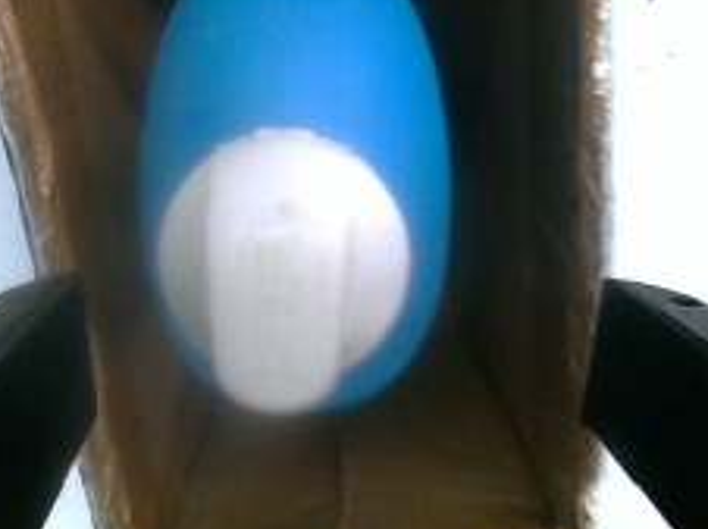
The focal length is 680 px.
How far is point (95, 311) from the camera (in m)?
0.119
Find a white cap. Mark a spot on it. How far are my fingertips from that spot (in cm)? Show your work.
Where the fingertips would meet: at (331, 336), depth ~ 11.4 cm
White cap: at (289, 183), depth ~ 8.0 cm
Ahead = object depth - fingertip depth = 8.0 - 11.4 = -3.4 cm
Right of the fingertips ~ -0.8 cm
Down from the fingertips ~ -2.0 cm
Distance = sqrt(ahead**2 + right**2 + down**2) = sqrt((-3.4)**2 + (-0.8)**2 + (-2.0)**2) = 4.0 cm
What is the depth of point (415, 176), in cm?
9.9
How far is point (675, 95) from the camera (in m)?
0.255
